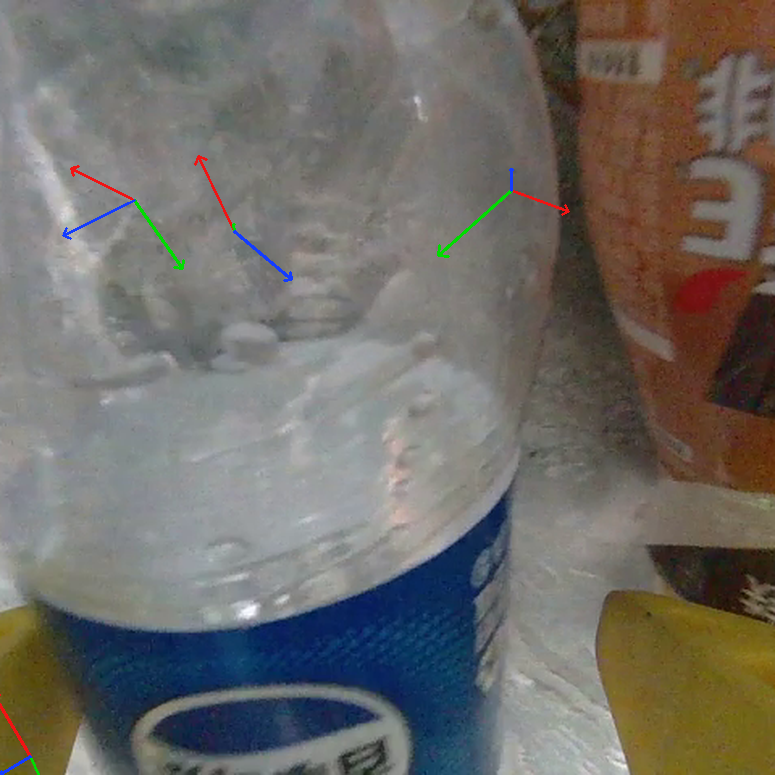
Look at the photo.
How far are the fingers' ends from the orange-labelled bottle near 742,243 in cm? 7
